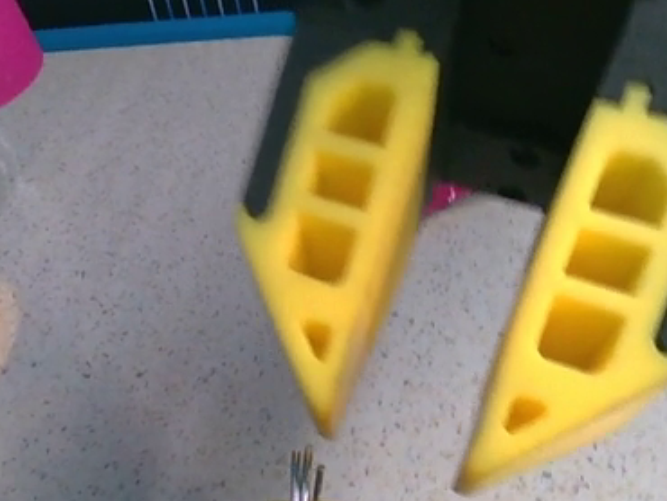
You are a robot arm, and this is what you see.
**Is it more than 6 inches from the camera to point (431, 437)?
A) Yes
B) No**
A) Yes

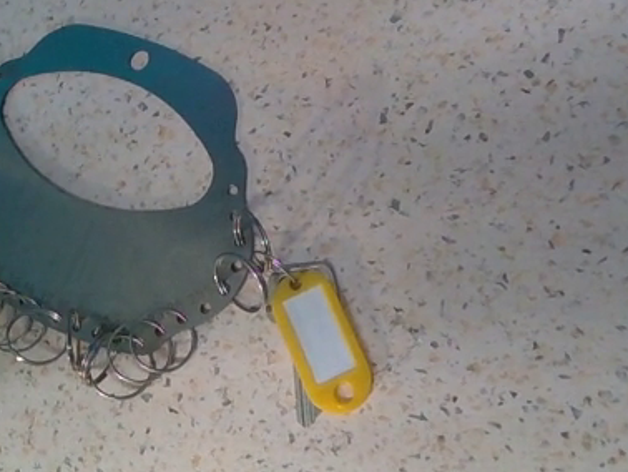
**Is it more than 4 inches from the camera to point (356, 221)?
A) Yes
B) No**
A) Yes

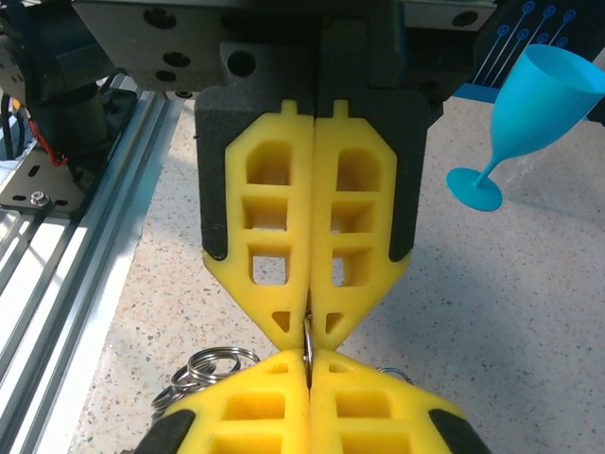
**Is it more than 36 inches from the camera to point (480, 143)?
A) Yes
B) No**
B) No

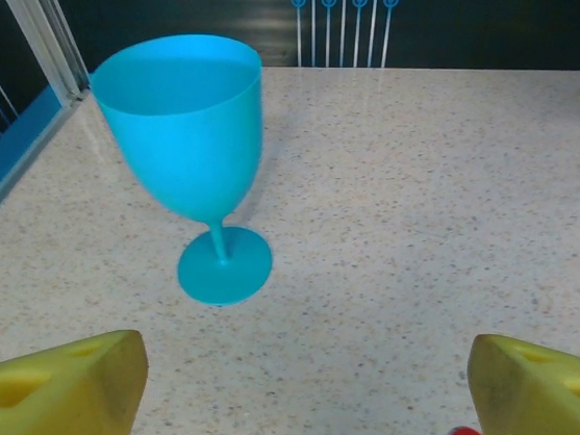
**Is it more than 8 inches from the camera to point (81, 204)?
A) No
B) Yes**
B) Yes

